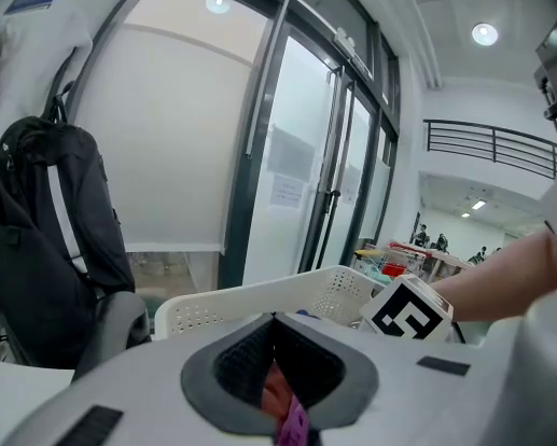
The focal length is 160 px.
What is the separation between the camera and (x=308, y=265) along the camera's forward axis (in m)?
1.513

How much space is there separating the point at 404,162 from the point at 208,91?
2974mm

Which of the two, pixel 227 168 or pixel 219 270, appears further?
pixel 219 270

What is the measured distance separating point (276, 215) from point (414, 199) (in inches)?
138.74

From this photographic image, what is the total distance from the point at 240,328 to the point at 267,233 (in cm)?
110.0

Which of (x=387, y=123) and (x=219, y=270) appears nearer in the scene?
(x=219, y=270)

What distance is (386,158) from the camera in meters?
2.364

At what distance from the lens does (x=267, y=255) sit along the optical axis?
123.1 cm

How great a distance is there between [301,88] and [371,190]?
161.2 centimetres

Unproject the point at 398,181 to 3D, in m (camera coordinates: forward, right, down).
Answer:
(2.401, 2.013, -0.721)

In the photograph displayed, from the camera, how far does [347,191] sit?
1.684 metres

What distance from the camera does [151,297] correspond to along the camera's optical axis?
0.854 m

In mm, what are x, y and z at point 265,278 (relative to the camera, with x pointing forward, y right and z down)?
(1278, -104, 455)

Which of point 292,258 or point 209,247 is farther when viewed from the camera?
point 292,258

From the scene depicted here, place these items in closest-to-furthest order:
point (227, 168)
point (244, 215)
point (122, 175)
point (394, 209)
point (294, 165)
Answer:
point (122, 175)
point (227, 168)
point (244, 215)
point (294, 165)
point (394, 209)

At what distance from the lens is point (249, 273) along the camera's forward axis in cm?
115.6

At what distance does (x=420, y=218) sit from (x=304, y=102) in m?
4.914

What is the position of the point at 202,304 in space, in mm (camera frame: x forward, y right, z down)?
(164, -89, 95)

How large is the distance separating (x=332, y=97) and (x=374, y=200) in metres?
1.576

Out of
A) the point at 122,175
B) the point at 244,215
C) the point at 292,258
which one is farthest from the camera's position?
the point at 292,258

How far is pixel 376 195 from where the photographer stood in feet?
7.426

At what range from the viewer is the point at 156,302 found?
34.67 inches

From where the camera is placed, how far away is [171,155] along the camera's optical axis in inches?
27.86
